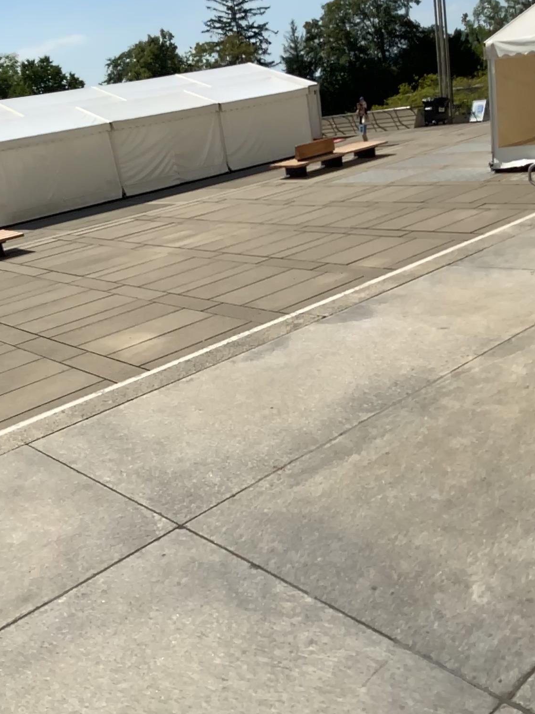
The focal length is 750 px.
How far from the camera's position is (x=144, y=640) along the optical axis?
7.17 feet

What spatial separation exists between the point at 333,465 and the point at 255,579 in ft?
2.29

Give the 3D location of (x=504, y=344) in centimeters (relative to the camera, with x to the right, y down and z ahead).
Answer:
(123, -6, 384)

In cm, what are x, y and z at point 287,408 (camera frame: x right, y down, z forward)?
(9, 24, 353)

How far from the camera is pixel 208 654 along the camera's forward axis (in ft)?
6.80

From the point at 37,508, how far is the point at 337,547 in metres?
1.37

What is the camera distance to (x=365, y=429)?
319 centimetres

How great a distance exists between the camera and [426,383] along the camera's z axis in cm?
351

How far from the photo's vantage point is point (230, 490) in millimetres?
2887

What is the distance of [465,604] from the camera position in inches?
81.5

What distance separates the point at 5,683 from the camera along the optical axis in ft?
6.95

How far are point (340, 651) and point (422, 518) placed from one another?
669 mm

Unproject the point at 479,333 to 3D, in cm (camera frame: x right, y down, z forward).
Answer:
(117, -13, 409)

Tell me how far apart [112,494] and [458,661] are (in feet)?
5.47

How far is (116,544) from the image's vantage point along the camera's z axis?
8.73 feet

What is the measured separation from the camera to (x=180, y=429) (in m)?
3.43
